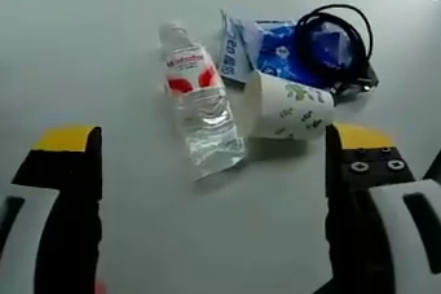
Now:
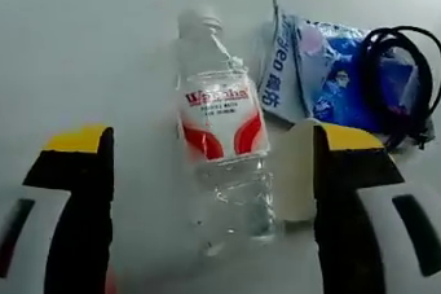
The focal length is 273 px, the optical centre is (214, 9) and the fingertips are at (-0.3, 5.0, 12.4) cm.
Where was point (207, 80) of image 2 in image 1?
[177, 54]
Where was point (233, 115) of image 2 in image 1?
[196, 69]
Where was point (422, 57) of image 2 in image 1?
[347, 24]
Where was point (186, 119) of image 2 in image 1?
[169, 78]
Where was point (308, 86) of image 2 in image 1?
[255, 59]
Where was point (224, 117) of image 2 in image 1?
[191, 70]
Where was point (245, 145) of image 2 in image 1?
[205, 83]
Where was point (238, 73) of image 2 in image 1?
[198, 48]
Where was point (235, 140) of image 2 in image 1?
[198, 80]
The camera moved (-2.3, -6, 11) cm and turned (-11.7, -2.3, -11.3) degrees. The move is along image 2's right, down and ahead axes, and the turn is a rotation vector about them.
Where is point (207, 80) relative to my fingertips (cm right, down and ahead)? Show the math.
Match in image 1: (177, 54)
Lens distortion: small
Corrected for the turn = (177, 54) rotated by (11.7, 2.3, 11.3) degrees = (186, -9)
Parallax in y = -9 - 80 = -89 px
Pixels from centre = -9 - 9 = -18 px
Depth = (focal length * move down - pixels from centre * move ahead) / parallax = (273 * (-6) - (-18) * 11) / (-89) = (-1638 - (-198)) / (-89) = -1440 / (-89) = 16.2 cm
Right of the camera: about -0.4 cm
Down from the camera: about 4.4 cm
From the fingertips = (right, down, depth) - fingertips = (-0.4, 4.4, 16.2) - (-0.3, 5.0, 12.4) = (-0.1, -0.6, 3.8) cm
Is that point where the fingertips would close? no
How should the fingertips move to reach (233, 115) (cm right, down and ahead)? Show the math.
Match in image 1: (196, 69)
Lens distortion: small
Corrected for the turn = (196, 69) rotated by (11.7, 2.3, 11.3) degrees = (202, 9)
Parallax in y = 9 - 115 = -106 px
Pixels from centre = 9 - 9 = 0 px
Depth = (focal length * move down - pixels from centre * move ahead) / parallax = (273 * (-6) - 0 * 11) / (-106) = (-1638 - 0) / (-106) = -1638 / (-106) = 15.5 cm
Right of the camera: about 1.2 cm
Down from the camera: about 6.4 cm
From the fingertips = (right, down, depth) - fingertips = (1.2, 6.4, 15.5) - (-0.3, 5.0, 12.4) = (1.5, 1.4, 3.1) cm
Is that point where the fingertips would close? no
